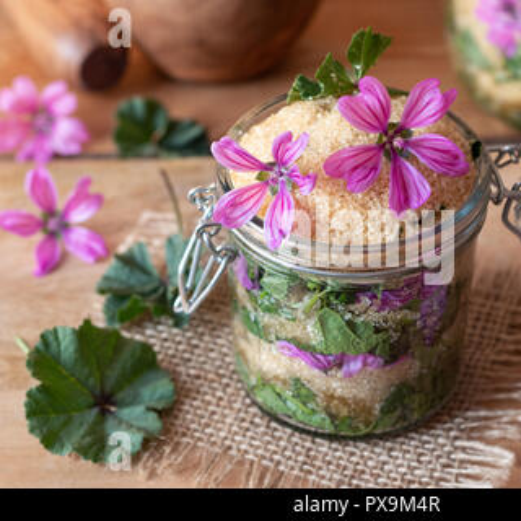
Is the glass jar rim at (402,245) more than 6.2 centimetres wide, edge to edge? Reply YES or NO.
YES
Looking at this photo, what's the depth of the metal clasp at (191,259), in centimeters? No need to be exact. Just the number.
53
